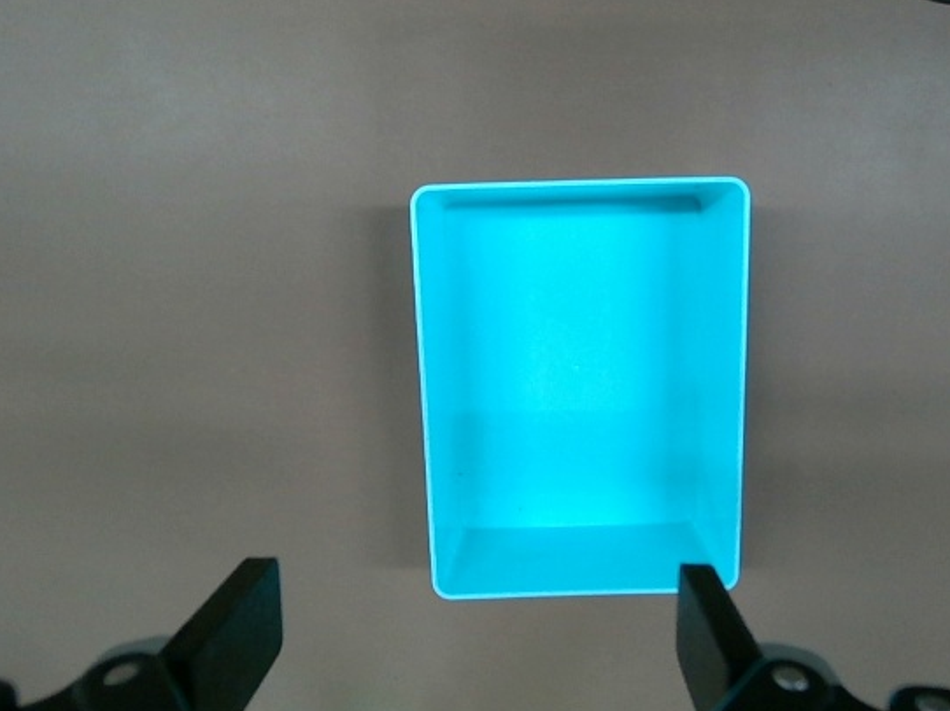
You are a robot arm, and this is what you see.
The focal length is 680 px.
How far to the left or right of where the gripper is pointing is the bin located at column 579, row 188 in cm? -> 5.0 to the right
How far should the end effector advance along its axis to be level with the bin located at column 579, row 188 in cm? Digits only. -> 35.0
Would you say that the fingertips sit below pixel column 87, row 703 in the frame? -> no
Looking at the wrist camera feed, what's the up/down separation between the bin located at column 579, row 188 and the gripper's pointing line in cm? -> 12.3 up
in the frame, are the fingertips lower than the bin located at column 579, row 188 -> yes
